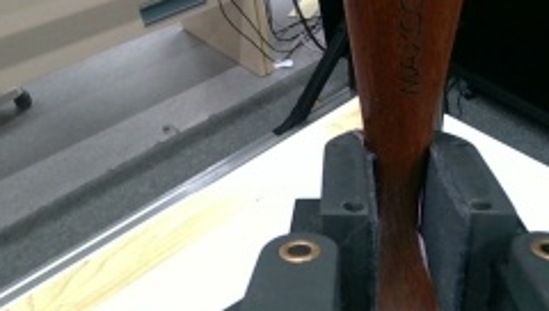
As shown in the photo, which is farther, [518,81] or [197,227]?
[518,81]

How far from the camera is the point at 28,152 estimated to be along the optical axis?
5.292 ft

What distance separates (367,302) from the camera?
0.258 ft

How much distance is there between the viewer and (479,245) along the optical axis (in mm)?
73

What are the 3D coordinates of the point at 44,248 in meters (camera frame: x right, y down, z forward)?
(-0.565, 0.230, 1.330)

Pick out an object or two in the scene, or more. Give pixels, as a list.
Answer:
- handle (408, 17)

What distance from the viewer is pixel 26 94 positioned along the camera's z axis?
1.788 m

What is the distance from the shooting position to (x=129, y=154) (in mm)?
1548

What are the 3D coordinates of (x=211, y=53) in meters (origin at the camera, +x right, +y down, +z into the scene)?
(-0.232, -0.388, 1.927)

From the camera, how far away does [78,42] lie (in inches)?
53.44

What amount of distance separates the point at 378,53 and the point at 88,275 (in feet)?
1.638

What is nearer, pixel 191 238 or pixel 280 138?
pixel 191 238

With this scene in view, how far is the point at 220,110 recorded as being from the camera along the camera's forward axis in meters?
1.654

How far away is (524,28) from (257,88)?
0.877 m

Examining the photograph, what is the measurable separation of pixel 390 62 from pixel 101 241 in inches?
52.35

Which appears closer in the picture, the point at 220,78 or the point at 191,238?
the point at 191,238

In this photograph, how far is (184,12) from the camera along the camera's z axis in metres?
1.481

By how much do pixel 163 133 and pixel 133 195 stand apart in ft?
0.840
